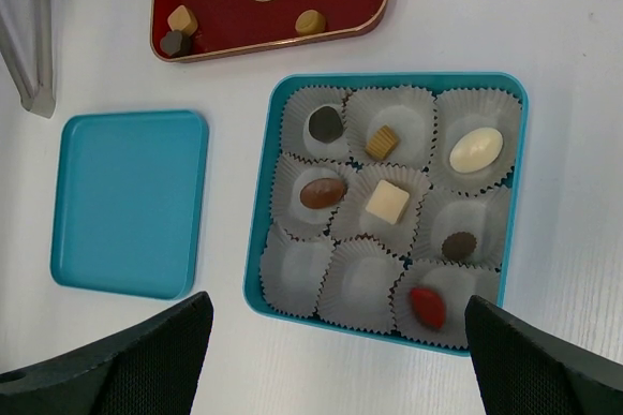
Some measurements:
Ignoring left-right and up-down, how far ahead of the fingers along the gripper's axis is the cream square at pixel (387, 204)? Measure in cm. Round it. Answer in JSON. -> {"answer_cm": 15}
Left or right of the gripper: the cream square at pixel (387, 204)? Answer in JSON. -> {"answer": "right"}
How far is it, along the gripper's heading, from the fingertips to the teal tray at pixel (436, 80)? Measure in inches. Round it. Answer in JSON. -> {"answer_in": 8}
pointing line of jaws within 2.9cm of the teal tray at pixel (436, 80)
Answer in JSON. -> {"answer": false}
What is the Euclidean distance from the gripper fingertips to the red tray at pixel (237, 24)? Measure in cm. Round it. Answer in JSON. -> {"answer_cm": 36}
